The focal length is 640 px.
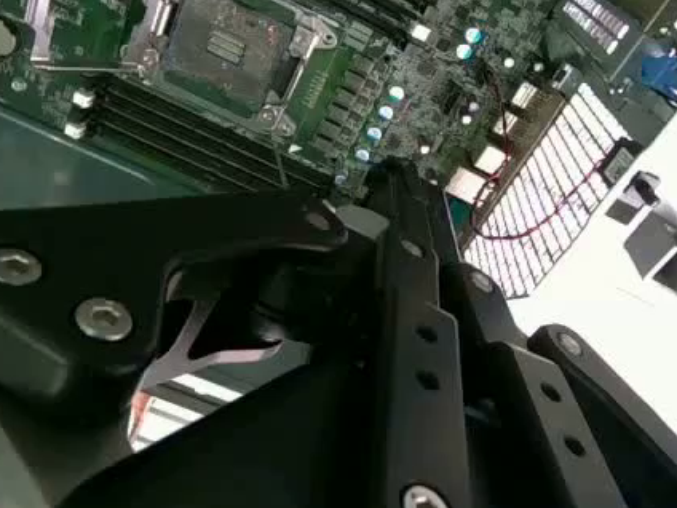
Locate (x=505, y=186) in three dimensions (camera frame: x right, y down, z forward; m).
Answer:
(0.088, -0.036, 0.331)

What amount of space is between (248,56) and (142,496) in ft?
1.004

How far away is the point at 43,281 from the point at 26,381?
0.48 inches

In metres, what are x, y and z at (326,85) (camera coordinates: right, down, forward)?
(-0.006, -0.092, 0.346)

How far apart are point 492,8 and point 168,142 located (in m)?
0.194

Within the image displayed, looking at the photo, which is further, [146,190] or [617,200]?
[146,190]

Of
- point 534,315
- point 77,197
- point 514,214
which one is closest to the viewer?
point 534,315

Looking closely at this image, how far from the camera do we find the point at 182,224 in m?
0.099

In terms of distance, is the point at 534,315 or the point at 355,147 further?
the point at 355,147

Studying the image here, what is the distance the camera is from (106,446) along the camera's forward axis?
75mm

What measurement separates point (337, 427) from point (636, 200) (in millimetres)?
164

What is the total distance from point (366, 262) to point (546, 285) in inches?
5.06

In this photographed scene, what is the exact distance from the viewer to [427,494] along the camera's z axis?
68mm

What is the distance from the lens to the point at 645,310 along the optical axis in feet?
1.431

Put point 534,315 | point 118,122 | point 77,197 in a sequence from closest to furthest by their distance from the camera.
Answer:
point 534,315
point 77,197
point 118,122

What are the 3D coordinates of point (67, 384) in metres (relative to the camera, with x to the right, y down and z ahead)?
(-0.030, 0.014, 0.071)

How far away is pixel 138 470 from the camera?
0.065 m

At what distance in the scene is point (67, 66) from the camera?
350 millimetres

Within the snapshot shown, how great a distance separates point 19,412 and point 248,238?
4.2 centimetres

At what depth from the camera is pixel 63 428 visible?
0.075m

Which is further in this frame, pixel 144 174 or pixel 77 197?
pixel 144 174

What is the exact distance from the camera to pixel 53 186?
1.114 feet

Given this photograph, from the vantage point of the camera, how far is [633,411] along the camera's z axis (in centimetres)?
10.5
